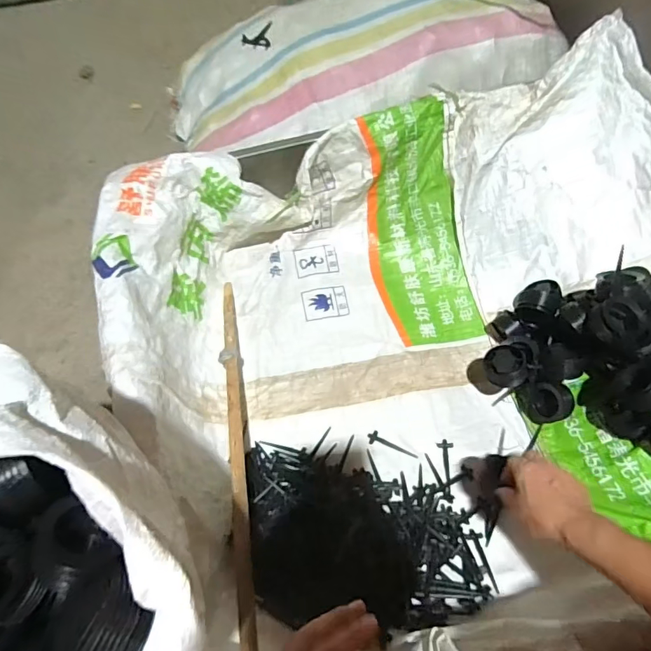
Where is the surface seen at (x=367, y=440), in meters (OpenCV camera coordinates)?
(0.065, 0.178, 0.709)

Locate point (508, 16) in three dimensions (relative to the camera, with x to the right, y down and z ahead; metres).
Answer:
(0.380, -0.640, 0.952)

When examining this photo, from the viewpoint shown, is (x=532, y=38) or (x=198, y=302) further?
(x=532, y=38)

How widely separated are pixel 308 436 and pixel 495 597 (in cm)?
32.3

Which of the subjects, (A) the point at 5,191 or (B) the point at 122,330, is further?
(A) the point at 5,191

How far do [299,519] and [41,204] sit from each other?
985 millimetres

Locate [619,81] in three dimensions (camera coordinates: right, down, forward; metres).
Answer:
(0.490, -0.407, 0.766)

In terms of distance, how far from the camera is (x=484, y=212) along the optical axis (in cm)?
82.2

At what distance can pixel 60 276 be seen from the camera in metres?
1.035

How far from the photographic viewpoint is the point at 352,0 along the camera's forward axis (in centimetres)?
102.8

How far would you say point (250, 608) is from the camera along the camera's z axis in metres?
0.478

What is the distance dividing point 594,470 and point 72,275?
1.074 metres

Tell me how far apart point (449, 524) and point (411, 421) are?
0.529 feet

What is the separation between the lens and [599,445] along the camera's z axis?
63.4 centimetres

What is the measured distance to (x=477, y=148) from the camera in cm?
79.1

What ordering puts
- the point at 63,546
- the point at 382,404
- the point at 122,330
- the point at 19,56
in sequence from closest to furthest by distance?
the point at 63,546 → the point at 122,330 → the point at 382,404 → the point at 19,56

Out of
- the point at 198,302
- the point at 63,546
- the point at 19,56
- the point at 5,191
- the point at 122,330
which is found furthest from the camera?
the point at 19,56

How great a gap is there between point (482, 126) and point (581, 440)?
0.537 meters

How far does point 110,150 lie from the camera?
1251mm

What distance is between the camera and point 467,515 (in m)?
0.631

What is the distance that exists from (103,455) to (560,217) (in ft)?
2.596

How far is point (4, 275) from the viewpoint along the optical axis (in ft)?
3.283

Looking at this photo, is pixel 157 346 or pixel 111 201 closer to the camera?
pixel 157 346
